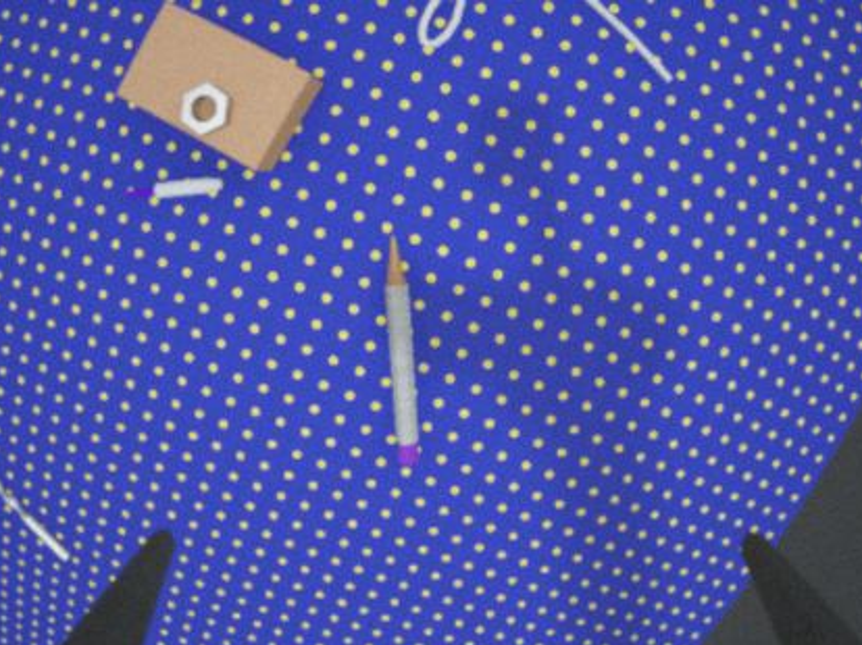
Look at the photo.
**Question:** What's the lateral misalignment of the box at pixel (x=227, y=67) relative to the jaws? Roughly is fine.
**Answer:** 9 cm to the left or so.

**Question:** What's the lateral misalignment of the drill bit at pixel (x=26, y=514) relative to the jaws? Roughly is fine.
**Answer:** 26 cm to the left or so.

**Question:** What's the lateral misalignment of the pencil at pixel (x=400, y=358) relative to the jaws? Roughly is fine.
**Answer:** 1 cm to the left or so.

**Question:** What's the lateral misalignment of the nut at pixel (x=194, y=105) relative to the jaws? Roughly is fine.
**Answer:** 10 cm to the left or so.

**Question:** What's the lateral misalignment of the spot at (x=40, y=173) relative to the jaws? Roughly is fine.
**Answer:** 21 cm to the left or so.

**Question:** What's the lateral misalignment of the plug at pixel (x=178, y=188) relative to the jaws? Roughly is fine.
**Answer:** 12 cm to the left or so.

